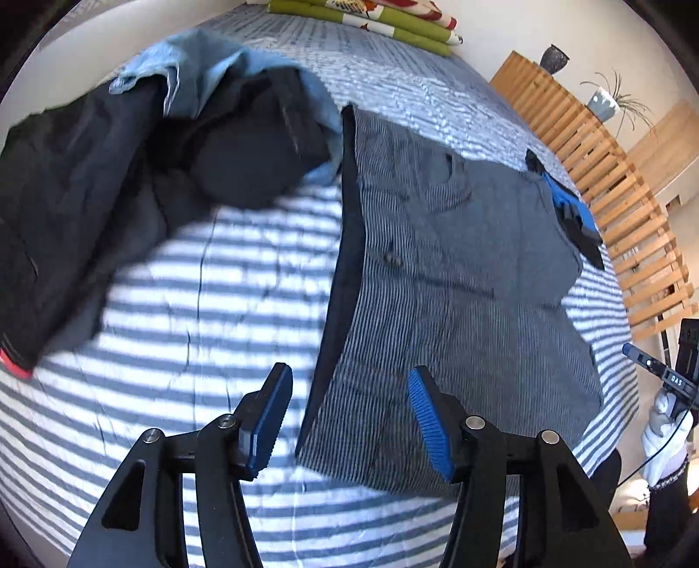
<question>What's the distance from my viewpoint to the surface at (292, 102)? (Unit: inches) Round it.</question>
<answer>8 inches.</answer>
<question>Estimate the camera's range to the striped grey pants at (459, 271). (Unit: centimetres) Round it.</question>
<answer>26 centimetres.</answer>
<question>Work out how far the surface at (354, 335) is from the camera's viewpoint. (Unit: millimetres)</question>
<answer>201 millimetres.</answer>
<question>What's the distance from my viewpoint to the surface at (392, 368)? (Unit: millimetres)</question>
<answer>199 millimetres.</answer>
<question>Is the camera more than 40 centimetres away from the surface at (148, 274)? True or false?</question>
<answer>False.</answer>
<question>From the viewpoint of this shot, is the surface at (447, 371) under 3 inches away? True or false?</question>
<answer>False.</answer>
